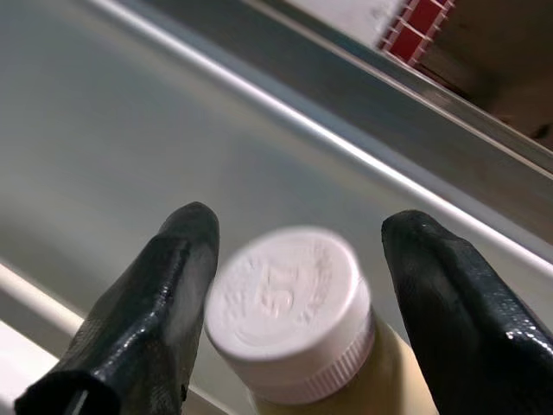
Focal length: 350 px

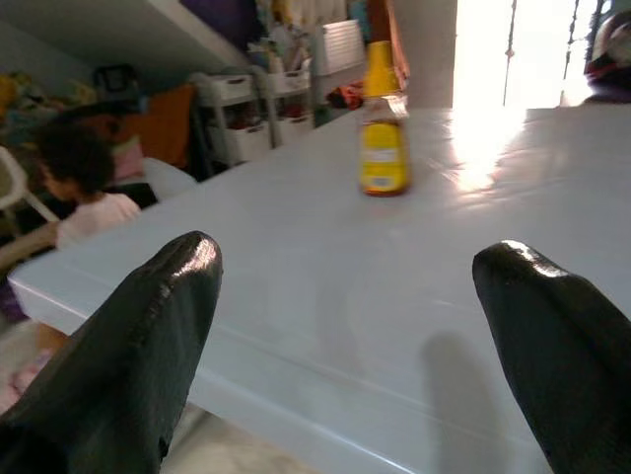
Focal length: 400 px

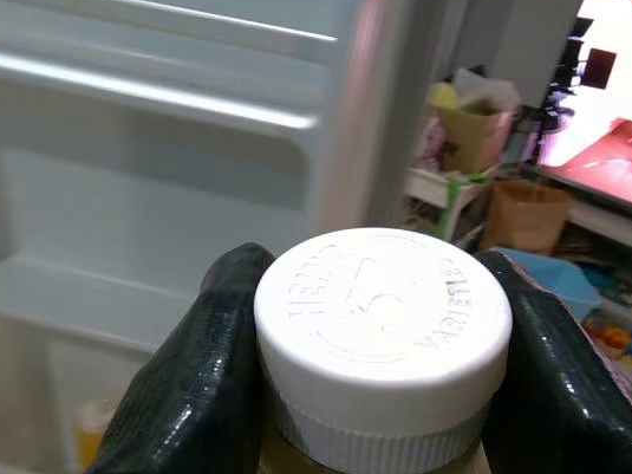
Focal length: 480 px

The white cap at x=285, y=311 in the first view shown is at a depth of 75 millimetres.
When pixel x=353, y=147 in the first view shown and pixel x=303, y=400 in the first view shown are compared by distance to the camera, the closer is pixel x=303, y=400 in the first view shown.
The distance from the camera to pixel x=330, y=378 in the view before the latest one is 220 millimetres.
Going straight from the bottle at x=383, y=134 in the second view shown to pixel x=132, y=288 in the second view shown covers 385 millimetres.
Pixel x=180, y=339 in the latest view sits 63 millimetres from the camera.
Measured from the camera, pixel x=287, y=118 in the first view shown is 143 millimetres away.
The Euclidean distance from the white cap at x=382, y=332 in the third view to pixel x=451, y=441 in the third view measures 18 millimetres.
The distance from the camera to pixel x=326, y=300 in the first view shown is 74 millimetres.
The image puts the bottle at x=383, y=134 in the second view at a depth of 425 millimetres.
